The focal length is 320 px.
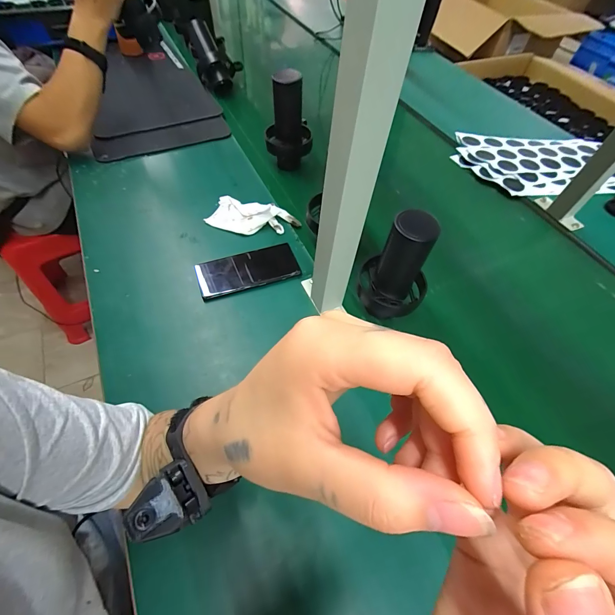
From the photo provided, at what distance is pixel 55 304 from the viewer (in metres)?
1.00

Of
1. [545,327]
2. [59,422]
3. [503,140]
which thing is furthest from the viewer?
[503,140]

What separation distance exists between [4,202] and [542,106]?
1.59m

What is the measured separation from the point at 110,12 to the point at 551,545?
0.89m

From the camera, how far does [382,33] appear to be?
203mm

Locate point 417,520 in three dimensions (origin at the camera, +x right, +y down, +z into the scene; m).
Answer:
(0.033, 0.063, 0.094)

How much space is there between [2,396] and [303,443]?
0.21 meters

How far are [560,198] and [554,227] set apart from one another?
55mm

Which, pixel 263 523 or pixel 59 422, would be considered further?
pixel 263 523

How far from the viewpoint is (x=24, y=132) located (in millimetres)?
599

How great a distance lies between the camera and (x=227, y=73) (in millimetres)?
781

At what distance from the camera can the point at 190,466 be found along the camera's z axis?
20.8 centimetres

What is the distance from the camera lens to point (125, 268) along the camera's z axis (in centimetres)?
50.9

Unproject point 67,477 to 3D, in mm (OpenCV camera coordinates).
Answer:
(-176, 124, 232)

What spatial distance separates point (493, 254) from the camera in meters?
0.59

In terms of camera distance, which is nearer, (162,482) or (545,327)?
(162,482)

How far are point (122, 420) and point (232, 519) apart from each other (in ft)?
0.58

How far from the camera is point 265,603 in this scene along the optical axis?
311 mm

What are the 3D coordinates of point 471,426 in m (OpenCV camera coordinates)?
(0.047, 0.034, 0.090)

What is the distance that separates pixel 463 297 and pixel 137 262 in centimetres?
55.3

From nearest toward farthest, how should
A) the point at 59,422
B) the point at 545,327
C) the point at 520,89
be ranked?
the point at 59,422
the point at 545,327
the point at 520,89

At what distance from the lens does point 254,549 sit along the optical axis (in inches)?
13.29

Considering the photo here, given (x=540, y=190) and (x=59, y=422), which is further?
(x=540, y=190)
